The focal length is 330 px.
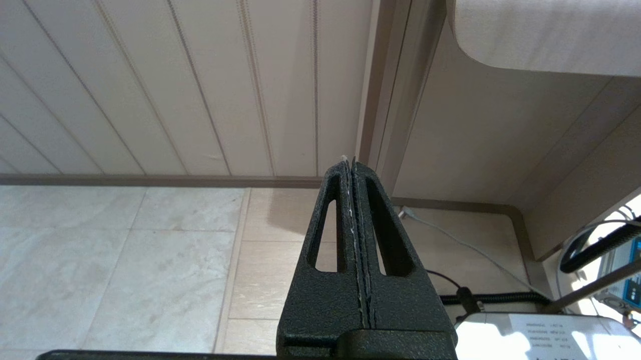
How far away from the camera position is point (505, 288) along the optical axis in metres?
0.775

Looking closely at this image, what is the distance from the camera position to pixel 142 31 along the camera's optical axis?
591 millimetres

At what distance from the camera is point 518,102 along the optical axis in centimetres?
61.4

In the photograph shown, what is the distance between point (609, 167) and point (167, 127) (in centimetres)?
95.7

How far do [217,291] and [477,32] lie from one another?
2.481 ft

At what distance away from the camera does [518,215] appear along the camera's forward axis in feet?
2.850

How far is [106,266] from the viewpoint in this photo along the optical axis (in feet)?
2.669

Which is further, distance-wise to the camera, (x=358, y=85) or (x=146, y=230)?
(x=146, y=230)

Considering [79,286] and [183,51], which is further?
[79,286]

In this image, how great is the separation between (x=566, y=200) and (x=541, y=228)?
10.2cm

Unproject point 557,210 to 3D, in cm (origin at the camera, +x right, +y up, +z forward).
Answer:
(56.7, -6.0, 75.8)

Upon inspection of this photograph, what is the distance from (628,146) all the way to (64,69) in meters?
1.118

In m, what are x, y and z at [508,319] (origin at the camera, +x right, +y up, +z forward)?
(0.302, -0.214, 0.509)

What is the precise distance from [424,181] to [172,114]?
63.7 cm

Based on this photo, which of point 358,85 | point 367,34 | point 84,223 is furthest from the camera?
point 84,223

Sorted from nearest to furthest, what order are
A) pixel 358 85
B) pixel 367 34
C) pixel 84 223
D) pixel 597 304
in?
pixel 367 34
pixel 358 85
pixel 597 304
pixel 84 223

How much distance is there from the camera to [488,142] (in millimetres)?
705

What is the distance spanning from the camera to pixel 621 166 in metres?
0.607

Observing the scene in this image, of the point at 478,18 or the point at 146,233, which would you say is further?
the point at 146,233

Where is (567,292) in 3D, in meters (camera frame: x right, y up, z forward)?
(0.593, -0.257, 0.762)

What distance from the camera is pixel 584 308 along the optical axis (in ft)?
2.480

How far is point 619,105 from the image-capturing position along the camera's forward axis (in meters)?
0.583

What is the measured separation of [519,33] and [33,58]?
2.794 feet
